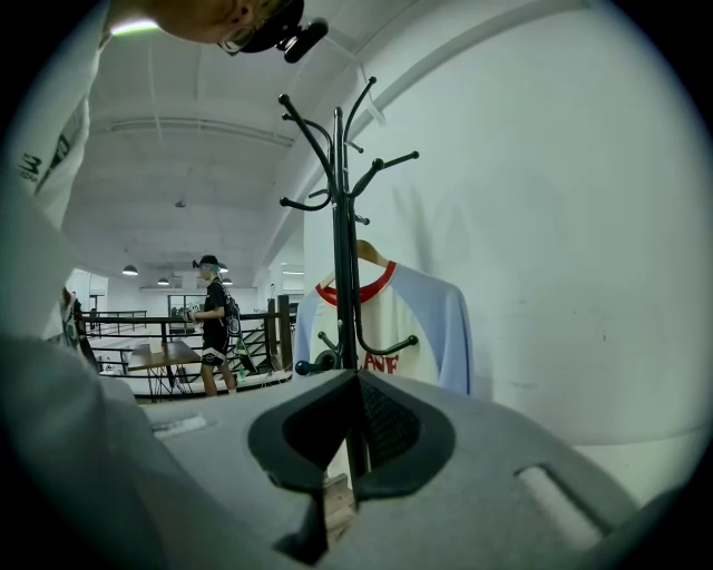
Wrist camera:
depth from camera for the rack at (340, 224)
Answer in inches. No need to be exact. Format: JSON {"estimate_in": 14}
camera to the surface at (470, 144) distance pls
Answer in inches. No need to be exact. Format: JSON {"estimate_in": 15}
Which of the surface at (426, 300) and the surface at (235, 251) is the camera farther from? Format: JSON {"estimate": "surface at (235, 251)"}
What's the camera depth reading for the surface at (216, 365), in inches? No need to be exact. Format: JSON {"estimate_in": 49}
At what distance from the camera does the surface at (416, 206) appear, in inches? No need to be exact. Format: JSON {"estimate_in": 22}
